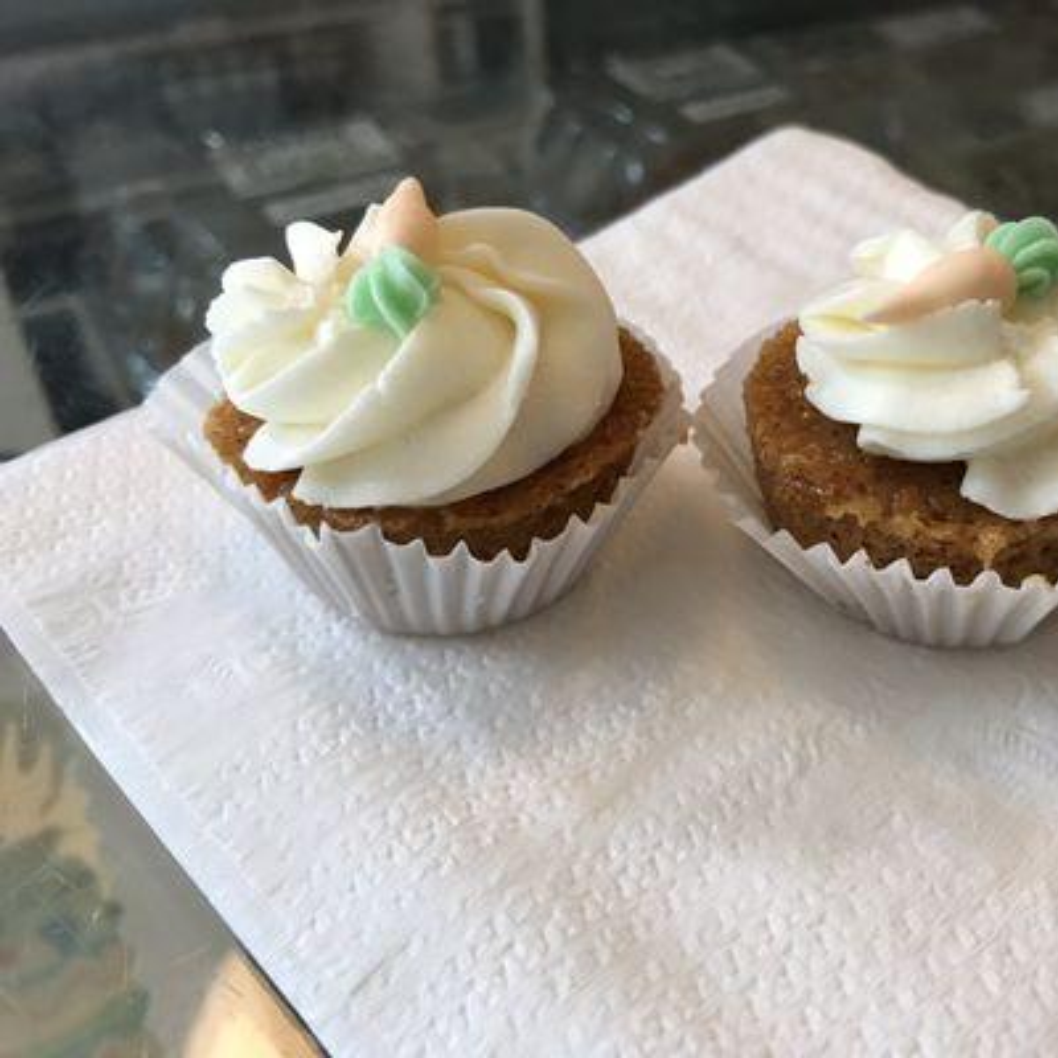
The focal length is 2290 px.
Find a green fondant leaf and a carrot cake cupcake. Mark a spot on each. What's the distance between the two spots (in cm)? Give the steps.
Green fondant leaf: at (392, 292), depth ≈ 21.8 cm
Carrot cake cupcake: at (432, 387), depth ≈ 21.8 cm
Offset in the image plane ≈ 1.0 cm
Depth offset = 21.8 - 21.8 = 0.0 cm
Straight-line distance = sqrt(offset in the image plane^2 + depth offset^2) = sqrt(1.0^2 + 0.0^2) = 1.0 cm
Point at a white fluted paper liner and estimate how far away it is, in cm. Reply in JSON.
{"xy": [987, 596], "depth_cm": 22.5}
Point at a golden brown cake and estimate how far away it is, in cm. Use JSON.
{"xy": [493, 506], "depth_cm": 22.4}
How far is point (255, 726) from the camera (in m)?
0.224
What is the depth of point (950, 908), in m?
0.211
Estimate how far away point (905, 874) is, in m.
0.214
